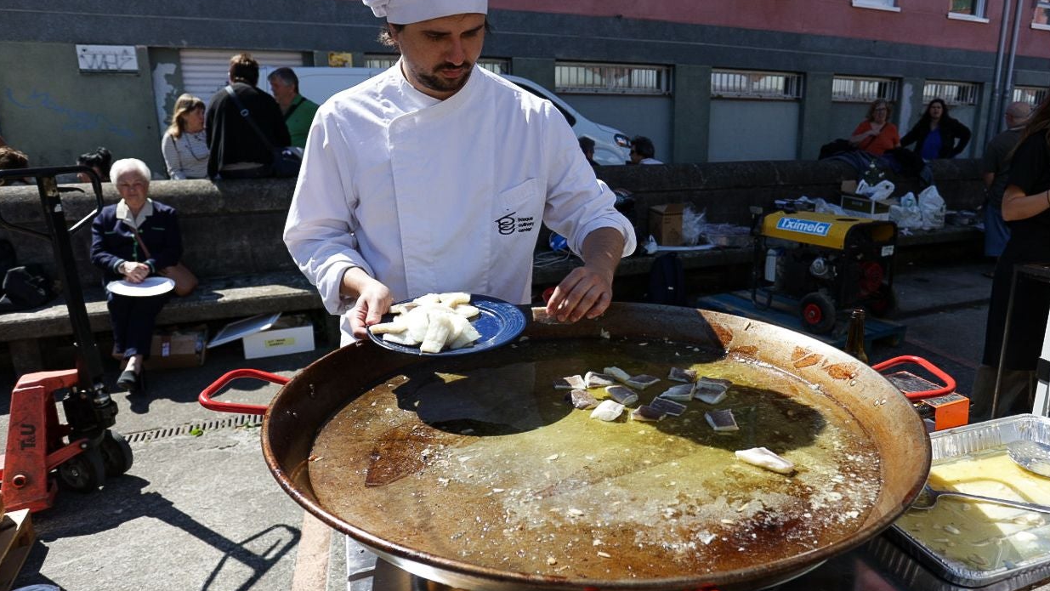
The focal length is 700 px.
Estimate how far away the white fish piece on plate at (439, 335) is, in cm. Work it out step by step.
Endpoints: (437, 311), (437, 353)
Real span ≈ 9.6 cm
Span in the image = 353 - 311 = 42 px
Distance from the camera = focal length × real span / span in the image = 700 × 9.6 / 42 = 160.0 cm
